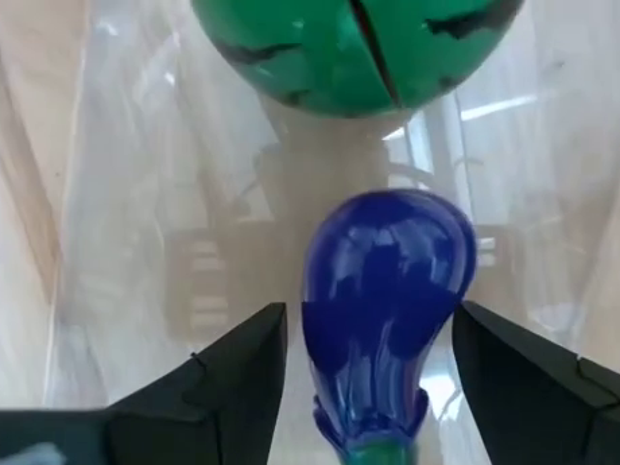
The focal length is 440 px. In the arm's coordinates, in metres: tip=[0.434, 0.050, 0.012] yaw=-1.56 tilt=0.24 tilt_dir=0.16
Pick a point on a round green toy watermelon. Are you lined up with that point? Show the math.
Round green toy watermelon: pixel (349, 58)
Spot straight below the gripper: (369, 318)
Error right in the picture: about -0.005 m
Error up in the picture: about 0.052 m
Picture right, in the arm's axes = (cos(yaw), sin(yaw)) = (cos(-1.56), sin(-1.56)) = (0.011, -1.000)
Picture up, in the arm's axes = (-sin(yaw), cos(yaw)) = (1.000, 0.011)
Move = error right * picture right + error up * picture up = -0.005 * (0.011, -1.000) + 0.052 * (1.000, 0.011) = (0.052, 0.006) m
New position = tip + move = (0.434, 0.050) + (0.052, 0.006) = (0.486, 0.056) m
Distance to move = sqrt(0.052^2 + 0.006^2) = 0.052 m
Lined up (within 0.02 m)? 0.052 >= 0.02, so no
